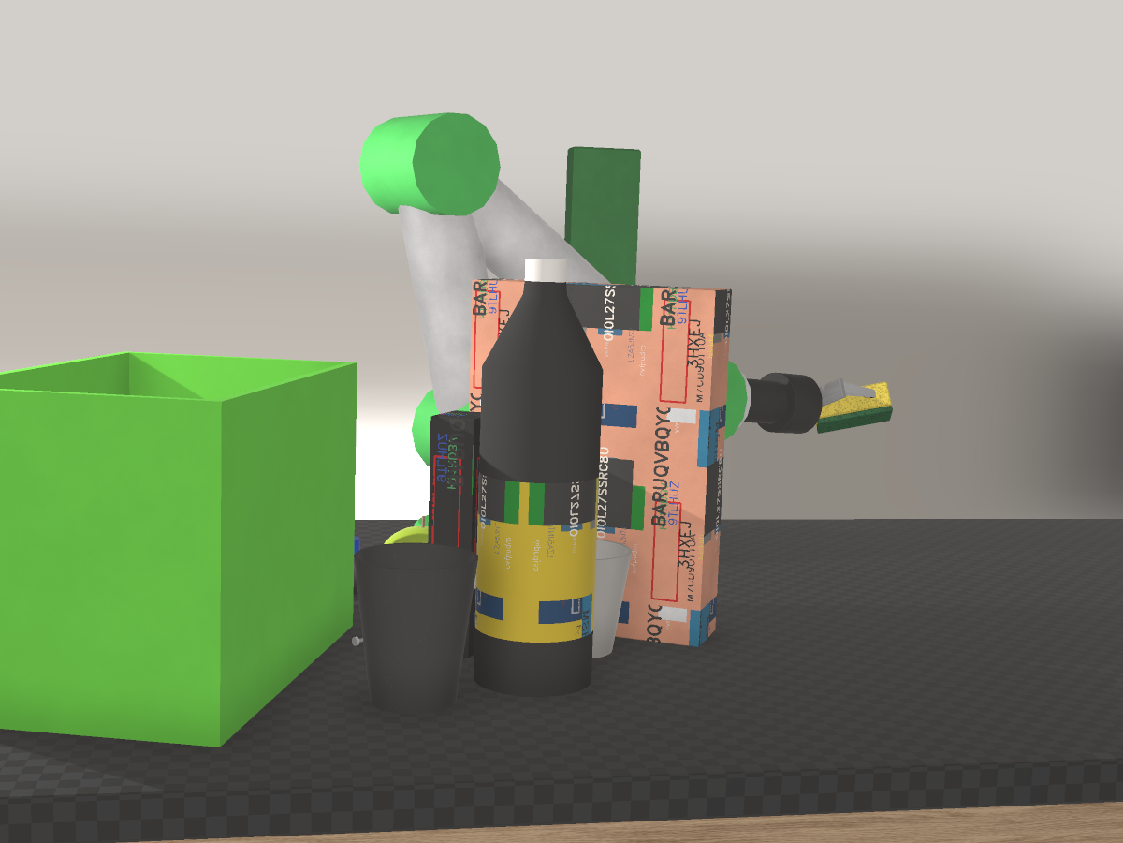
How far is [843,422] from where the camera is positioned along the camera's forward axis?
5.868 ft

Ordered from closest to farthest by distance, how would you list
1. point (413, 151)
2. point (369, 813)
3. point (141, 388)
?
1. point (369, 813)
2. point (141, 388)
3. point (413, 151)

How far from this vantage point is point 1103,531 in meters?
1.75

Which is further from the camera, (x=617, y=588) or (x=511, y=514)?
(x=617, y=588)

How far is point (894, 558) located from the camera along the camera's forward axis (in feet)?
5.09

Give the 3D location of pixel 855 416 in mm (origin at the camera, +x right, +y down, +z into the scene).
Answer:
(356, -6, 1766)

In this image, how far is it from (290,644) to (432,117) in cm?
54.6

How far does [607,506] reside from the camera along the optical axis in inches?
47.22

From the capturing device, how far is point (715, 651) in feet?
3.86

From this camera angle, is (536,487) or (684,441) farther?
(684,441)

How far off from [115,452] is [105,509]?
0.04 meters

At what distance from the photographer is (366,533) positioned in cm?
158.9

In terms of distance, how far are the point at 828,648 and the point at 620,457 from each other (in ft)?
0.76

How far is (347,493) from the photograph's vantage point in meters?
1.18

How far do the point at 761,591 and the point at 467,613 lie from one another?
0.46m

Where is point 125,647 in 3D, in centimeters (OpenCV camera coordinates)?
(-27.6, 14.3, 92.3)

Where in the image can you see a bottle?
(538, 495)

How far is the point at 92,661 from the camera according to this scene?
3.044ft
